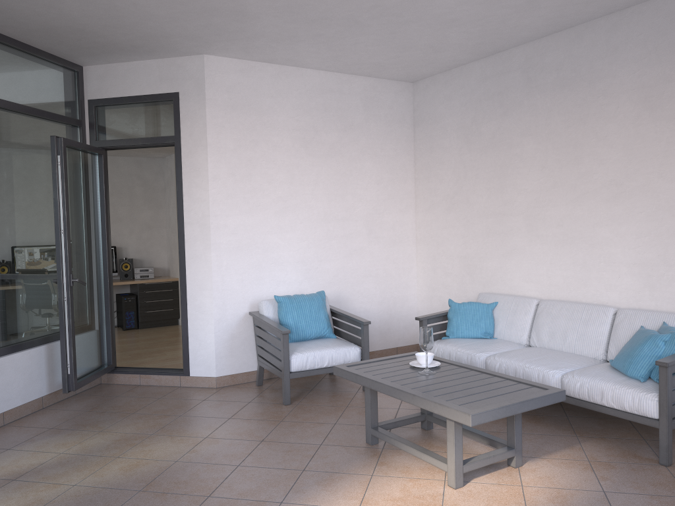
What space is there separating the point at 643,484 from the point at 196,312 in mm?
3596

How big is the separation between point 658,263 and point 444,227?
2186 mm

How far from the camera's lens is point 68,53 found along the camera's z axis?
4.90m

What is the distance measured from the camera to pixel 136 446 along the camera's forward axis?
3801mm

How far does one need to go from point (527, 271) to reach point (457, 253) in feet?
2.83

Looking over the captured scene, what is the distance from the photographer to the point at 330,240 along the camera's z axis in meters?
5.73

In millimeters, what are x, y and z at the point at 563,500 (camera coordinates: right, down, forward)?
(1128, 1233, 2912)

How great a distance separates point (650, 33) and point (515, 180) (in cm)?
151

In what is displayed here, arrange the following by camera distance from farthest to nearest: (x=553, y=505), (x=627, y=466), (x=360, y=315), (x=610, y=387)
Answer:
(x=360, y=315) → (x=610, y=387) → (x=627, y=466) → (x=553, y=505)

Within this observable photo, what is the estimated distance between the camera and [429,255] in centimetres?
612

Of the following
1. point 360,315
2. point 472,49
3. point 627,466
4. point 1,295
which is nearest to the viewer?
point 627,466

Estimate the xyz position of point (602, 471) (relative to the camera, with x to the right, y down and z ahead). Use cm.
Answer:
(147, 121, 323)

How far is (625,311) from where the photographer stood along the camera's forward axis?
13.4 feet

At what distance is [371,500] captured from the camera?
2.97 metres

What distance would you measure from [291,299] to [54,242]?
2.05 metres

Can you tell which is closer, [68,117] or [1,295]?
[1,295]

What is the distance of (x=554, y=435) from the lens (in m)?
3.80

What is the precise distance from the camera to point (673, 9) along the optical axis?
3.92 m

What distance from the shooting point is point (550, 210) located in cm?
482

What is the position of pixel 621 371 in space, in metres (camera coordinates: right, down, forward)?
(1.78, 0.74, 3.67)

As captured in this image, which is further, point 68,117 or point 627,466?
point 68,117

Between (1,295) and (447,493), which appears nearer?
(447,493)

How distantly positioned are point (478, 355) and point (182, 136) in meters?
3.09
